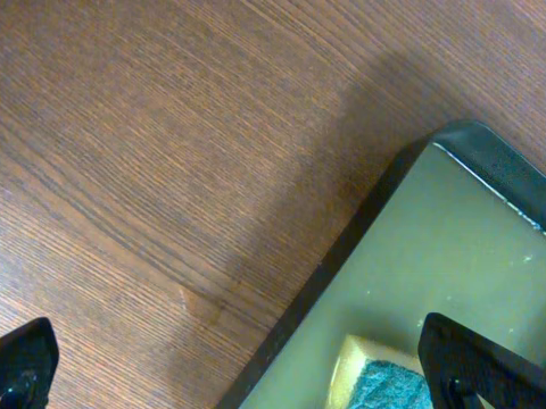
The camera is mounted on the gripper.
What's the distance to the spot at column 420, row 19 from the camera position?
0.244 metres

how far away is the spot at column 7, row 56 from the sponge at column 377, row 381
0.282 metres

Calculate the distance from the spot at column 420, row 19 to the spot at column 43, row 68.
0.233 metres

The spot at column 307, row 167 is how far from the spot at column 13, row 49?
0.185 metres

Where along the depth axis is the sponge at column 377, row 381, counting from the camera?
0.217 metres

What is the depth value of the spot at column 126, row 173?
0.212 metres

Give me the direct distance from the spot at column 507, row 166 to the spot at column 126, row 173.
0.223 metres

